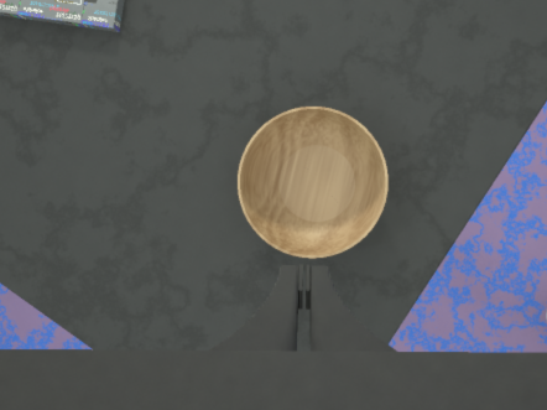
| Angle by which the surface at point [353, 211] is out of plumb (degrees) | 51° |
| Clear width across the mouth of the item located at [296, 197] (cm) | 10.6 centimeters |
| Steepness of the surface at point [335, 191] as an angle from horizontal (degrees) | 0° |
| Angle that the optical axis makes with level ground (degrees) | 79° |
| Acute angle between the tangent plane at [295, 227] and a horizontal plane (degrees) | 42° |
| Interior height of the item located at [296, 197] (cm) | 3.7 centimeters |
